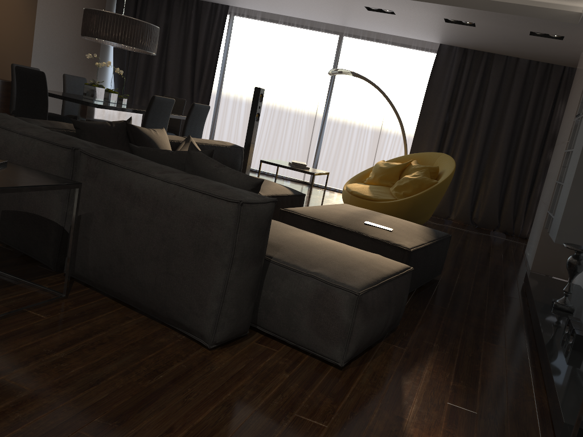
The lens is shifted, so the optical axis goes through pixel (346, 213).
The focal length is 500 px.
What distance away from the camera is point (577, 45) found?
5638 mm

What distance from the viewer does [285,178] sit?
8.39 metres

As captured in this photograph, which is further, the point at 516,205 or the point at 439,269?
the point at 516,205

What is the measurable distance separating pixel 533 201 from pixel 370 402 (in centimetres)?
597

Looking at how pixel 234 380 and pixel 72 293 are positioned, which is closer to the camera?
pixel 234 380

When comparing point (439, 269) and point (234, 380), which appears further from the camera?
point (439, 269)

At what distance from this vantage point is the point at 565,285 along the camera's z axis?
14.6 feet

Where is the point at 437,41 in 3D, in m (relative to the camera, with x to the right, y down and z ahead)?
(1.28, -2.43, 7.05)

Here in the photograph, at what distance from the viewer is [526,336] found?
325cm

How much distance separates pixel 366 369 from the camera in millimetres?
2323

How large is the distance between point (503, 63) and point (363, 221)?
4.62 m

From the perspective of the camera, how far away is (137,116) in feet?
20.5

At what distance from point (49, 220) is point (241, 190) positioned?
1.13 metres

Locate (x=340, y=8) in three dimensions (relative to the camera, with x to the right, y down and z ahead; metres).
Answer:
(-0.07, -2.60, 6.34)

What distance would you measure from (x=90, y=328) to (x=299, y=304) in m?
0.90

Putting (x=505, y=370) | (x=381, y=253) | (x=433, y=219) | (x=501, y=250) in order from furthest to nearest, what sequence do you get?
(x=433, y=219) → (x=501, y=250) → (x=381, y=253) → (x=505, y=370)

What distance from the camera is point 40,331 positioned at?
203 cm

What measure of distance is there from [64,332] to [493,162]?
6397mm

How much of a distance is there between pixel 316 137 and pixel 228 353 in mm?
6338

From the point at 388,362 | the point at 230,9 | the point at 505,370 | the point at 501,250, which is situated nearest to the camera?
the point at 388,362

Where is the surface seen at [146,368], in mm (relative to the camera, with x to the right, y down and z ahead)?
(-773, 599, 1935)

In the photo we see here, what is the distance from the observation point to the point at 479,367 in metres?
2.60

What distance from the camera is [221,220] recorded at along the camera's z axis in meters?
2.09
